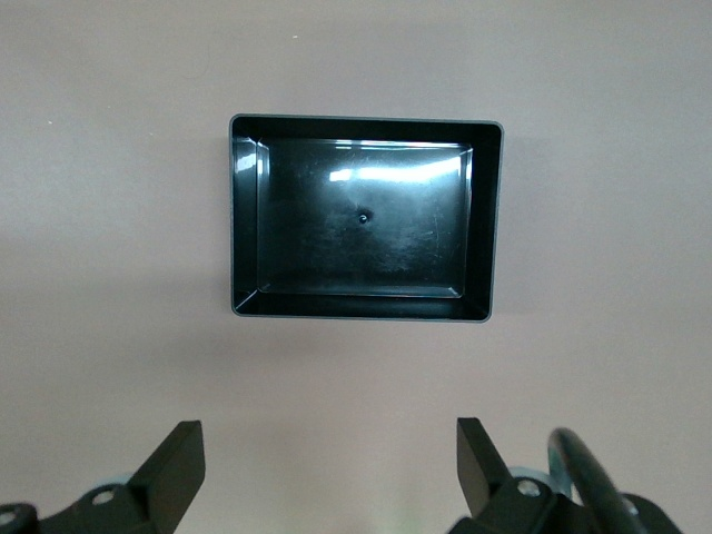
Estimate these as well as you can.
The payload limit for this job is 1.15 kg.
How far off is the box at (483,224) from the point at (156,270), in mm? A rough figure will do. 470 millimeters.
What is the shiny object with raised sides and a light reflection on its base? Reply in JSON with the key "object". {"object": "black tray"}
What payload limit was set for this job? 1.15 kg
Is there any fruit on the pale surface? No, there is no fruit on it.
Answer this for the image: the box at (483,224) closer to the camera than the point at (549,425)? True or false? True.
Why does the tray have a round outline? It's rectangular, not round.
